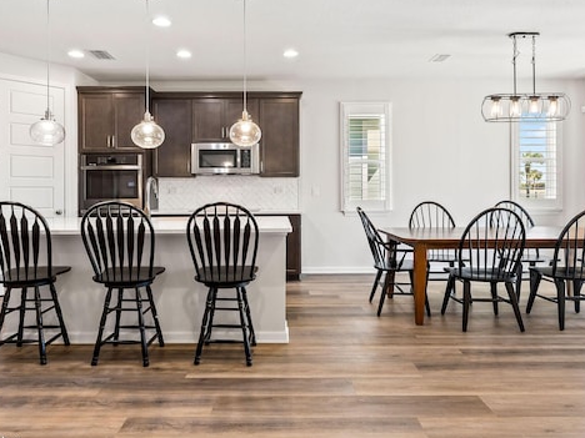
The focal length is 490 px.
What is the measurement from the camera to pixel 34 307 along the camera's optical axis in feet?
11.6

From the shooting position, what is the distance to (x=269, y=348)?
136 inches

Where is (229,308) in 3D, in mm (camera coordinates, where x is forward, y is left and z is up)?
(3322, 428, -605)

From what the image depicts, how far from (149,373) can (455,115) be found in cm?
525

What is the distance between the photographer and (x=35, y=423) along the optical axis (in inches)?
92.4

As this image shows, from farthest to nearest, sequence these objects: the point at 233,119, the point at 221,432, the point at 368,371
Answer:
the point at 233,119, the point at 368,371, the point at 221,432

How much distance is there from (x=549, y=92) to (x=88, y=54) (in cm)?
581

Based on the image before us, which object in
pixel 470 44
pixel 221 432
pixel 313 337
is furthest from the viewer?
pixel 470 44

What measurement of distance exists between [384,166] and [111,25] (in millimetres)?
3783

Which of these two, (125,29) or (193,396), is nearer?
(193,396)

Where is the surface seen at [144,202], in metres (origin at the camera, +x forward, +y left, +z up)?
(5.89, 1.80, 0.20)

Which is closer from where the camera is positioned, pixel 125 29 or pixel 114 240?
pixel 114 240

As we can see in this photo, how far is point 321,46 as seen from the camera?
4.97 m

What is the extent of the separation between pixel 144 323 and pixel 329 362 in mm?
1326

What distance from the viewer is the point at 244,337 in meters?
3.12

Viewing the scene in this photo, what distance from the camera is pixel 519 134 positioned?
6.58 metres

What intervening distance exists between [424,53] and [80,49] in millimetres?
3628

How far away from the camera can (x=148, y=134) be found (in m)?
3.99

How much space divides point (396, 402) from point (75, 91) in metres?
5.09

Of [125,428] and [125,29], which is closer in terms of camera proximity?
[125,428]

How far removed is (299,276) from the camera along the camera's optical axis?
605 cm

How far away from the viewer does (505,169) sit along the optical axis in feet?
21.7

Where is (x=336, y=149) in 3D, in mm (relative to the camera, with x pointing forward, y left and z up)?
(6529, -590, 939)
